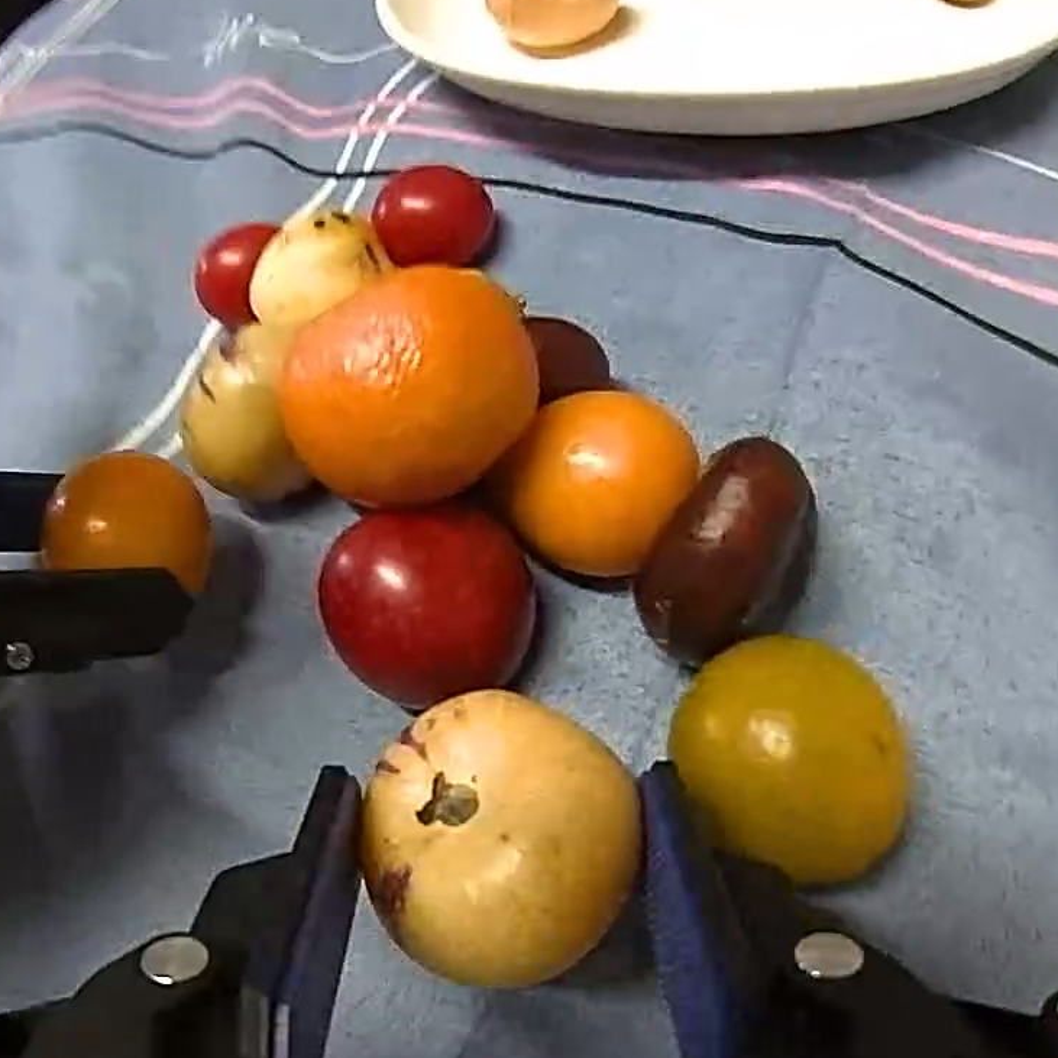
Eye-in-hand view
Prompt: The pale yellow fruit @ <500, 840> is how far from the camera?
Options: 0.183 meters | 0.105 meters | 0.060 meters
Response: 0.105 meters

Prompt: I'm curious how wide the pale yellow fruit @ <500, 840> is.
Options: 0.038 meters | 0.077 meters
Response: 0.038 meters

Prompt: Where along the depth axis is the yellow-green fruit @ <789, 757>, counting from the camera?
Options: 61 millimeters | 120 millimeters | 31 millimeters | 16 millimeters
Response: 120 millimeters

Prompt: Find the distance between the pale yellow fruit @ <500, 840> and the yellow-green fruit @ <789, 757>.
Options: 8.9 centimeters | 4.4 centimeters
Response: 4.4 centimeters

